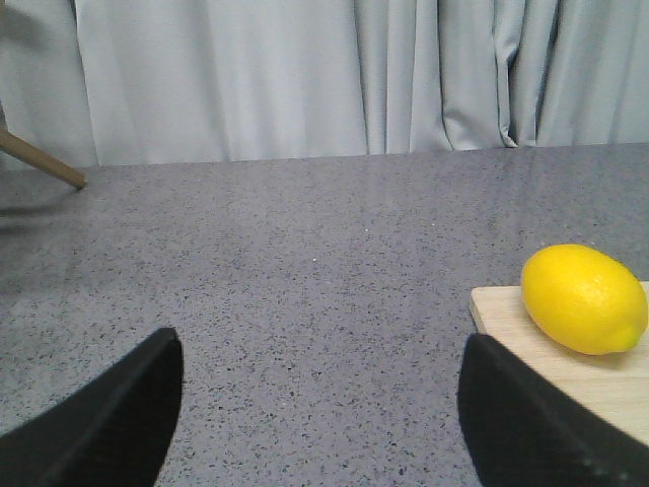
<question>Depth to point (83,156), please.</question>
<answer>695 millimeters</answer>
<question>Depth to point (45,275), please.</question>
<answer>482 millimeters</answer>
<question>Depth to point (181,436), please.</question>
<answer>320 millimeters</answer>
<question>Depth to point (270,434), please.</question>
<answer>318 millimeters</answer>
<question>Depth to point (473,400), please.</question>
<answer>104 millimeters</answer>
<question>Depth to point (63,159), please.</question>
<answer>694 millimeters</answer>
